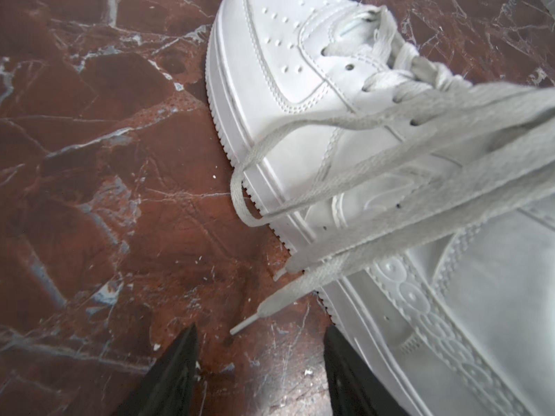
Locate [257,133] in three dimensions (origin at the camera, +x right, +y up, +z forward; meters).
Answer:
(-0.011, 0.037, 0.122)

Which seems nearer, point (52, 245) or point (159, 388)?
point (159, 388)

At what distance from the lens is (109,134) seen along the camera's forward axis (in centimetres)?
12.4

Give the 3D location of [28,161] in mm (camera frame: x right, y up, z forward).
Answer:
(-124, 22, 107)

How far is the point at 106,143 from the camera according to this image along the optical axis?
0.123m

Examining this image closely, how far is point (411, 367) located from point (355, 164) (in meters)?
0.082

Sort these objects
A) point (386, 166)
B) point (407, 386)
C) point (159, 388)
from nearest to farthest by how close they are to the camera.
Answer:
point (159, 388), point (386, 166), point (407, 386)

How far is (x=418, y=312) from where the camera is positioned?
0.087 meters

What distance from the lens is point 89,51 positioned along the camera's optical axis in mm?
133

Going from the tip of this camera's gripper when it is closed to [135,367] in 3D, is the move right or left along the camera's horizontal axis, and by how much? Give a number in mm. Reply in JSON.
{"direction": "left", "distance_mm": 57}

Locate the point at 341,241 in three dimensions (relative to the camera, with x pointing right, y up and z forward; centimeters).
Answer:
(2.5, -1.3, 9.6)

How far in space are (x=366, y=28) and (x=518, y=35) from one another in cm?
43.3

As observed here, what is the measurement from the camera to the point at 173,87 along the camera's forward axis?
0.481ft

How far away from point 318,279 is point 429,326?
0.040 meters

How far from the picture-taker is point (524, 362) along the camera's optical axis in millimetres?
72

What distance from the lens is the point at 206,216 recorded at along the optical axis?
13.2 cm

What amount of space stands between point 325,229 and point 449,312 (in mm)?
50

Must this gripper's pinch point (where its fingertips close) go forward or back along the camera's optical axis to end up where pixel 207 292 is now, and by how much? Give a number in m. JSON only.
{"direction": "forward", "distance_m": 0.028}

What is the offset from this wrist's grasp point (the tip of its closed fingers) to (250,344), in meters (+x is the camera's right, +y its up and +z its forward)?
(-0.007, -0.017, 0.029)

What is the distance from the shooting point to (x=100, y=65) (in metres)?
0.133

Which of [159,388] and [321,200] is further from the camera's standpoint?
[321,200]

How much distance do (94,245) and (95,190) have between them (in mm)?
27

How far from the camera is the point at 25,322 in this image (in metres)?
0.092

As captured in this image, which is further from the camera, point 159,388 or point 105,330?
point 105,330

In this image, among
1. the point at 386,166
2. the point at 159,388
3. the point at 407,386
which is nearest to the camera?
the point at 159,388

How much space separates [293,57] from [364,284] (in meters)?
0.104

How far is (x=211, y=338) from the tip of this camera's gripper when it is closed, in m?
0.036
